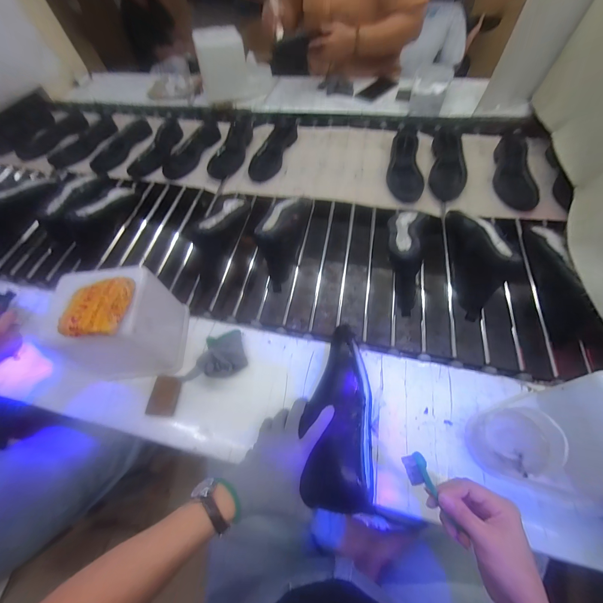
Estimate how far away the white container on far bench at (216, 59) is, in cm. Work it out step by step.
Opposite edges: (214, 26), (230, 101)
Physical size ≈ 26.5 cm
Size in the image = √((230 − 214)² + (101 − 26)²) = 77 px
Focal length ≈ 280 px
Depth = focal length × physical size ÷ size in the image = 280 × 26.5 ÷ 77 = 96.4 cm
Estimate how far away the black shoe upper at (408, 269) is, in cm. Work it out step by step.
Opposite edges: (418, 212), (402, 316)
Physical size ≈ 22.8 cm
Size in the image = √((418 − 402)² + (316 − 212)²) = 105 px
Depth = focal length × physical size ÷ size in the image = 280 × 22.8 ÷ 105 = 60.8 cm
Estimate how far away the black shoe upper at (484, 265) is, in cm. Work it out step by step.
Opposite edges: (457, 210), (474, 320)
Physical size ≈ 23.8 cm
Size in the image = √((474 − 457)² + (320 − 210)²) = 111 px
Depth = focal length × physical size ÷ size in the image = 280 × 23.8 ÷ 111 = 60.0 cm
